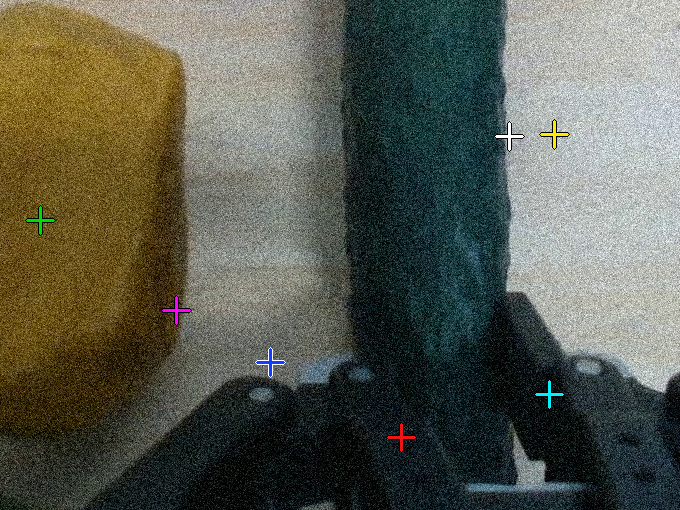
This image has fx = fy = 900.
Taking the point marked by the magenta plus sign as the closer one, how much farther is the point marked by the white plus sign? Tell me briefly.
3.2 centimeters behind.
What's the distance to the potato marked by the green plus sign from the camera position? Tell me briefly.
Roughly 17.7 centimeters from the viewpoint.
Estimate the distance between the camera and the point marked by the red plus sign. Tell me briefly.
I'd estimate 12.3 centimeters.
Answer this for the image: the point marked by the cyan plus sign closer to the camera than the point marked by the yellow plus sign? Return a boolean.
True
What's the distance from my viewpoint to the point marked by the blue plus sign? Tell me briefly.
Maybe 22.3 centimeters.
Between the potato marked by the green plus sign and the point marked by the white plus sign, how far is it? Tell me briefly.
Somewhere around 12.3 centimeters.
